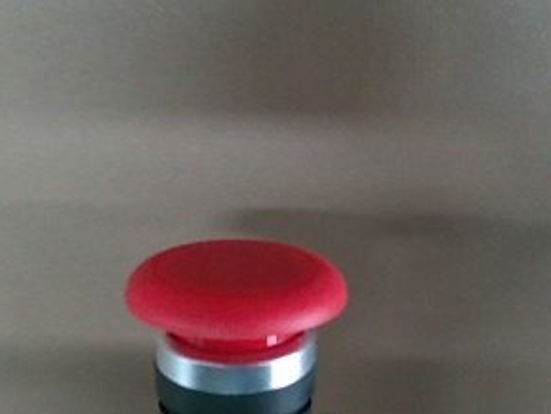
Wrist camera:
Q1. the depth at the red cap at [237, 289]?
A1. 123 millimetres

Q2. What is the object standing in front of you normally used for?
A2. It is normally pressed by hand to trigger something, such as stopping a machine.

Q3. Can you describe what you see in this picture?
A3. A red mushroom-shaped push button with a silver ring and a dark base stands in front of a plain greyish-brown surface.

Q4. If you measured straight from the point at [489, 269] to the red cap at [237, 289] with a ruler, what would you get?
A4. 76 millimetres

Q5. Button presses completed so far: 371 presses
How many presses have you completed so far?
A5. 371 presses

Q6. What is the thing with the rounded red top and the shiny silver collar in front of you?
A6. It is a mushroom-head push button.

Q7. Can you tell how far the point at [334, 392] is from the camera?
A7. 187 millimetres

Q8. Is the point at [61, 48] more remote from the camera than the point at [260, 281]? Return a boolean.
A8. true

